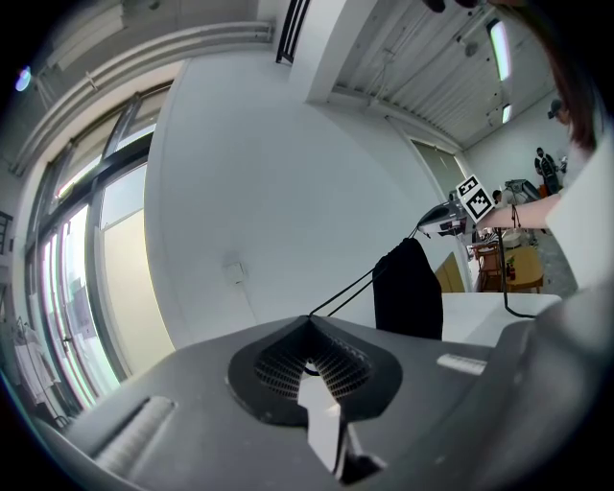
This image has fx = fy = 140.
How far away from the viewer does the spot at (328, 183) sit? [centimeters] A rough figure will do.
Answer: ~78 cm.
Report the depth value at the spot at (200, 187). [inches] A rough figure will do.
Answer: ~23 in.
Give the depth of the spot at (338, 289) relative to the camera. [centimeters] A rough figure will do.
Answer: ~66 cm.
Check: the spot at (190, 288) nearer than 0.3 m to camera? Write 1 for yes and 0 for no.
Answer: 0
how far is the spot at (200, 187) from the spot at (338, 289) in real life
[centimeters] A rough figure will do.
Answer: ~83 cm.
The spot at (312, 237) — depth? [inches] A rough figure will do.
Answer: ~27 in.
